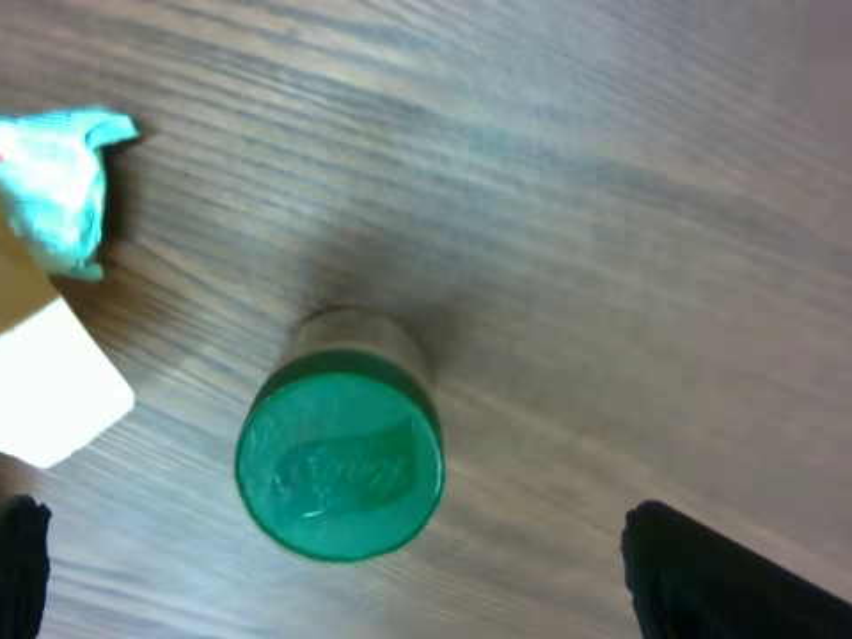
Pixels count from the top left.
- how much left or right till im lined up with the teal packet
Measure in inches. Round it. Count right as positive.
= -4
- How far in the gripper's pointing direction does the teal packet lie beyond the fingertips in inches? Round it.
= 6
